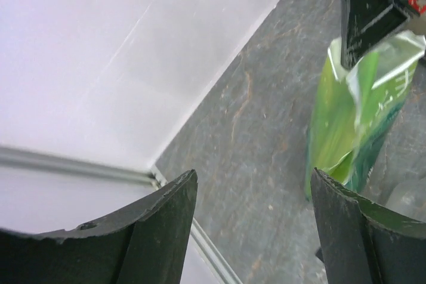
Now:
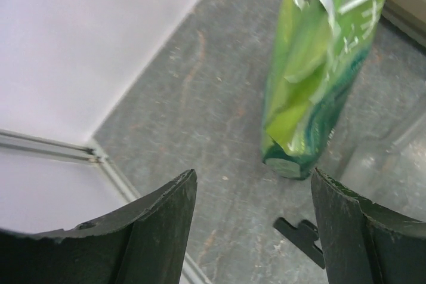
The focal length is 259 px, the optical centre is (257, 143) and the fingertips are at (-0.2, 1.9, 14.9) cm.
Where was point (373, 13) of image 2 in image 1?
[406, 77]
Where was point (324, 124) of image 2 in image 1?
[363, 165]
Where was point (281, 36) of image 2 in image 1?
[322, 98]
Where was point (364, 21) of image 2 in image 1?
[398, 84]
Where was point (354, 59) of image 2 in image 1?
[389, 112]
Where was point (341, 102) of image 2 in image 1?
[379, 145]
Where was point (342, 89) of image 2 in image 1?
[379, 135]
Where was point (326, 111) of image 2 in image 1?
[364, 154]
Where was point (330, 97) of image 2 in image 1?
[367, 144]
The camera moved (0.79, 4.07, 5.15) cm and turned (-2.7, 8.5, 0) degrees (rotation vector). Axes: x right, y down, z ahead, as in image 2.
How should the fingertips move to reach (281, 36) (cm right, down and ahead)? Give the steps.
Same point in image 1: (322, 98)
Lens distortion: small
Corrected for the turn = (322, 98) rotated by (2.7, -8.5, 0) degrees = (283, 87)
Shift in y = 87 − 36 = 51 px
Pixels from centre = 87 − 143 = -56 px
Depth = (focal length × move down − pixels from centre × move ahead) / shift = (259 × 4.07 − (-56) × 5.15) / 51 = (1054.13 − (-288.4)) / 51 = 1342.53 / 51 = 26.3 cm
Right of the camera = (x − centre x) × depth / focal length = (281 − 257) × 26.3 / 259 = 2.4 cm
Down from the camera = (y − centre y) × depth / focal length = (36 − 143) × 26.3 / 259 = -10.9 cm
From the fingertips = (right, down, depth) − fingertips = (2.4, -10.9, 26.3) − (-0.2, 1.9, 14.9) = (2.6, -12.8, 11.4) cm
Between the fingers? no
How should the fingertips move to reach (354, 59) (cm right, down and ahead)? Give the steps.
Same point in image 1: (389, 112)
Lens distortion: small
Corrected for the turn = (389, 112) rotated by (2.7, -8.5, 0) degrees = (344, 102)
Shift in y = 102 − 59 = 43 px
Pixels from centre = 102 − 143 = -41 px
Depth = (focal length × move down − pixels from centre × move ahead) / shift = (259 × 4.07 − (-41) × 5.15) / 43 = (1054.13 − (-211.15)) / 43 = 1265.28 / 43 = 29.4 cm
Right of the camera ≈ 11.1 cm
Down from the camera ≈ -9.6 cm
From the fingertips = (right, down, depth) − fingertips = (11.1, -9.6, 29.4) − (-0.2, 1.9, 14.9) = (11.3, -11.5, 14.5) cm
Between the fingers? no
